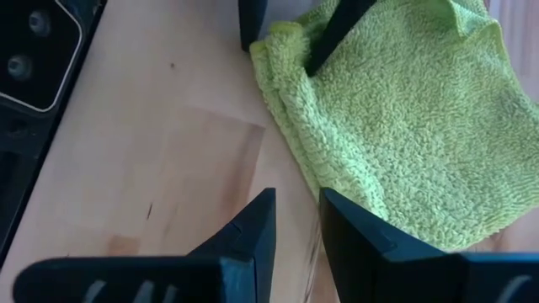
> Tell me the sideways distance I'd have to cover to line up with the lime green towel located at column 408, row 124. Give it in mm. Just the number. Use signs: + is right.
63
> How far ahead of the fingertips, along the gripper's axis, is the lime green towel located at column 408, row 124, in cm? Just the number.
4.9
